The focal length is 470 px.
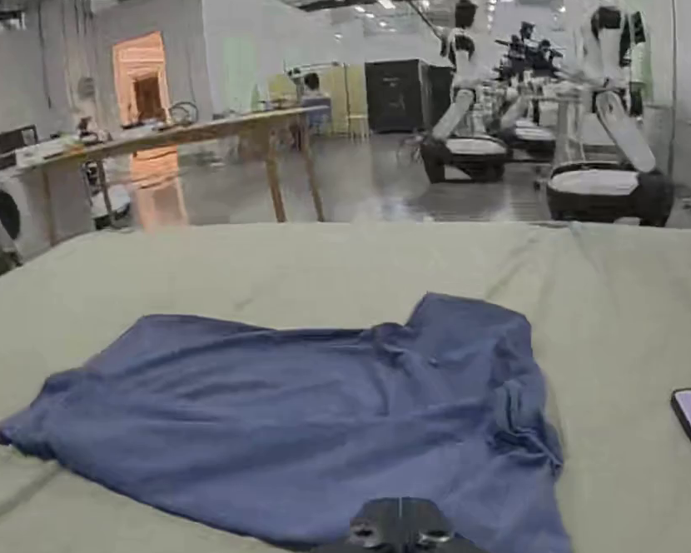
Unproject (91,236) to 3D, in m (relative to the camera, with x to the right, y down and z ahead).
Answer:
(-0.902, -0.150, 1.530)

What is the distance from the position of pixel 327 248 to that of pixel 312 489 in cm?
70.6

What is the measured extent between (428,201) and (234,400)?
10.038 ft

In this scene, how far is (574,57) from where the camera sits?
2.009m

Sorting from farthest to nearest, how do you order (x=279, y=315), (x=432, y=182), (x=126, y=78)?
(x=126, y=78) > (x=432, y=182) > (x=279, y=315)

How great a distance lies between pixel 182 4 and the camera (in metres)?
6.433

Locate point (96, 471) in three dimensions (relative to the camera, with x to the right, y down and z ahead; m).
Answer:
(-0.260, 0.192, 0.416)

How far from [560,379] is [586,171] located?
218.5cm

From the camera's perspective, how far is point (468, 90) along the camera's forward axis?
141.15 inches

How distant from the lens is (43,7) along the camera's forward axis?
20.229ft

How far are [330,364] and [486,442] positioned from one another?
0.228 m

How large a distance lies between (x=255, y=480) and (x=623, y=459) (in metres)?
0.340

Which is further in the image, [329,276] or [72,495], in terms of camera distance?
[329,276]

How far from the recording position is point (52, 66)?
6.598 meters

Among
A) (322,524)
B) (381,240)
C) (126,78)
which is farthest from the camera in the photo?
(126,78)

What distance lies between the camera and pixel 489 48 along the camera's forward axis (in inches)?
137.22

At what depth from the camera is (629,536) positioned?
283 mm

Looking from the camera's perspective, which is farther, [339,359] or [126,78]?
[126,78]

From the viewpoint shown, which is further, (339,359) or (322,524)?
(339,359)

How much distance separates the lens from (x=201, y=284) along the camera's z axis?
915mm

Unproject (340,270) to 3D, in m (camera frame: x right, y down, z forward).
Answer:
(-0.011, -0.012, 0.903)

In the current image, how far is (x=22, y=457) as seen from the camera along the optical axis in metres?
0.446

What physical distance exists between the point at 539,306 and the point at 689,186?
334.7 centimetres
